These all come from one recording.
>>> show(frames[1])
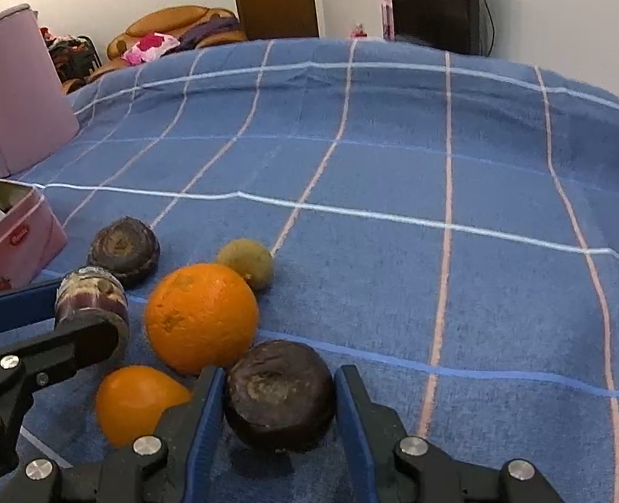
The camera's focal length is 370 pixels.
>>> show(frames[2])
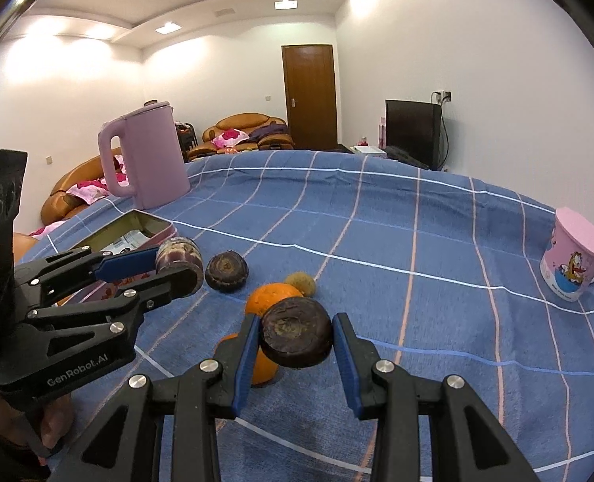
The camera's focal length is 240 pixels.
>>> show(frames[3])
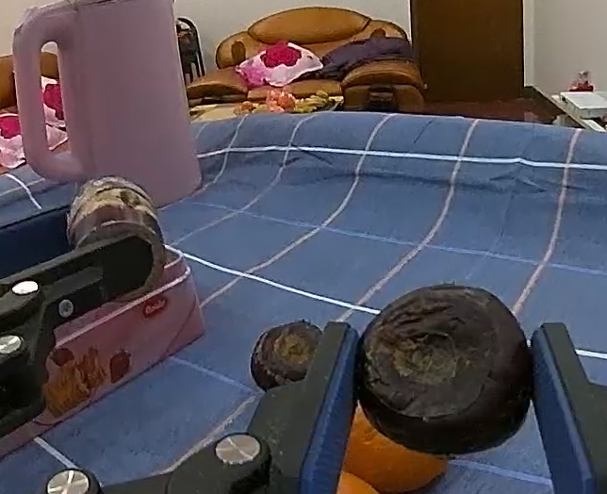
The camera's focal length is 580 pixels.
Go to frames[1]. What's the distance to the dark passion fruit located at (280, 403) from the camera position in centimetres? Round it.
~11cm

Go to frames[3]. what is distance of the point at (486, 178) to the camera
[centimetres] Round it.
~42cm

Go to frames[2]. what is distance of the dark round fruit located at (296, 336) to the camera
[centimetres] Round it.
~11cm

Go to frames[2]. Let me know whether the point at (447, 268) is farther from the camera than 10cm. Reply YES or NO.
YES

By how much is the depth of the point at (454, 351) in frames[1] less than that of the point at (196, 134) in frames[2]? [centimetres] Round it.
369cm

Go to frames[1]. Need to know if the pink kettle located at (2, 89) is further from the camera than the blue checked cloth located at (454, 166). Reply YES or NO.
YES

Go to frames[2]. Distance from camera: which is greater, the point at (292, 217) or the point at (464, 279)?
the point at (292, 217)

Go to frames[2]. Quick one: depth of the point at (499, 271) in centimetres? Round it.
~21cm

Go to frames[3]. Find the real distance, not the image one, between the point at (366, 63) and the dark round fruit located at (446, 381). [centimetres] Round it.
~357cm

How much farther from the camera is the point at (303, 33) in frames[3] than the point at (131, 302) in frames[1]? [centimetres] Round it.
371cm

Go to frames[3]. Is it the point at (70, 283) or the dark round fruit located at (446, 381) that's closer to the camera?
the dark round fruit located at (446, 381)

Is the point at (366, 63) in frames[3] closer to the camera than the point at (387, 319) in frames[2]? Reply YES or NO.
NO

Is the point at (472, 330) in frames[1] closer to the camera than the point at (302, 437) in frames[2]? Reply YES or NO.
NO

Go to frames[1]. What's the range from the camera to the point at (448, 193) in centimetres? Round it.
~22cm

